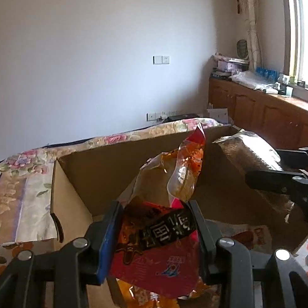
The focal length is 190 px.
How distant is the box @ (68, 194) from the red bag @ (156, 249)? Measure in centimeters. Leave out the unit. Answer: 17.9
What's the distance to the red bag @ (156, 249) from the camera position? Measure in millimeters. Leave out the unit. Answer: 93
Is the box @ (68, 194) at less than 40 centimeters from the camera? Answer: yep
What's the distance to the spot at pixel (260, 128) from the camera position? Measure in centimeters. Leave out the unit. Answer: 151.9
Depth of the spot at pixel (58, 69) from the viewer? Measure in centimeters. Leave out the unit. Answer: 147.6
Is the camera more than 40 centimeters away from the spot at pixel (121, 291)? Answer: nope
